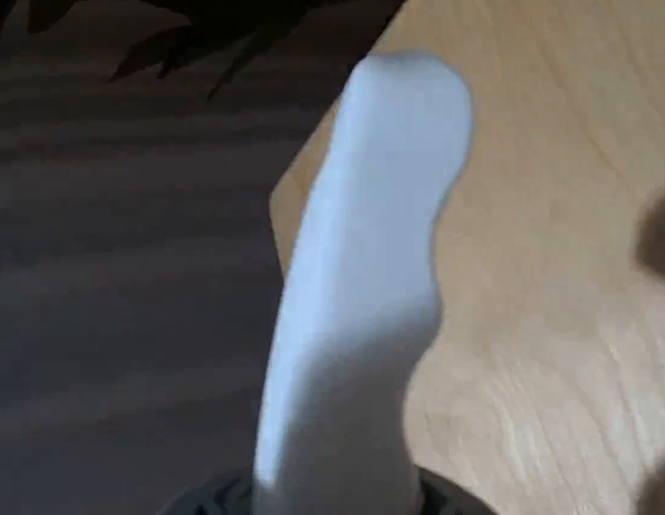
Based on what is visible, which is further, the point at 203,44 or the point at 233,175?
the point at 233,175

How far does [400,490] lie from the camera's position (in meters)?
0.08

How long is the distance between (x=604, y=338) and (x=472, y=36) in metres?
0.13

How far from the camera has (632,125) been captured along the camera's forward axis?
0.17 m

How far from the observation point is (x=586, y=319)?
0.20m

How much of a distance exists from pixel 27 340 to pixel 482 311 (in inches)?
32.83

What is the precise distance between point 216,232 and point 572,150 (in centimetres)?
88.7

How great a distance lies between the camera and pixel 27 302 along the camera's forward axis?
88.9cm

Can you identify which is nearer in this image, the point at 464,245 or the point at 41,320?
the point at 464,245

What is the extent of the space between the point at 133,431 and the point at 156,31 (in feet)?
2.41

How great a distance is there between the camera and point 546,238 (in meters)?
0.21

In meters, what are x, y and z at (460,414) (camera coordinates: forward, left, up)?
(0.272, -0.061, -0.074)

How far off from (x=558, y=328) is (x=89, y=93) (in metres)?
1.00

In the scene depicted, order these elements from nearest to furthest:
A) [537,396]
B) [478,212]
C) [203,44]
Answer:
1. [537,396]
2. [478,212]
3. [203,44]

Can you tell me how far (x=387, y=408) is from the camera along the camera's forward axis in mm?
84

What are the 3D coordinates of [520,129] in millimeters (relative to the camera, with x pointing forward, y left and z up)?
(218, -71, 49)

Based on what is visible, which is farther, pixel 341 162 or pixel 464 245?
pixel 464 245

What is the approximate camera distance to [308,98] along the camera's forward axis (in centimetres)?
117.8

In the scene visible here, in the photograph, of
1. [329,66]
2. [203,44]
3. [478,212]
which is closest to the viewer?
[478,212]

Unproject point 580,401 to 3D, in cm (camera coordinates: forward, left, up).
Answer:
(20.4, -9.0, -5.2)

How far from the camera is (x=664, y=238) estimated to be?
0.17 m

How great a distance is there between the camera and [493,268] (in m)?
0.24

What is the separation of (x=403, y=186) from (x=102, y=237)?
0.96 meters
